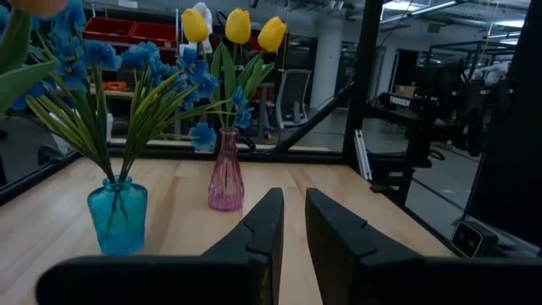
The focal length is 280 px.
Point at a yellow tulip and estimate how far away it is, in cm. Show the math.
Position in the image: (195, 25)
Endpoints: (183, 27), (206, 23)
Apparent span = sqrt((206 - 183)**2 + (27 - 23)**2) = 23 px
Physical span ~ 3.5 cm
Distance from the camera = focal length * physical span / apparent span = 280 * 3.5 / 23 = 42.6 cm
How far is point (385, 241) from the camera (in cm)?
6.5
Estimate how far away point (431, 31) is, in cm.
500.8
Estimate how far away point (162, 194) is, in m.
0.535
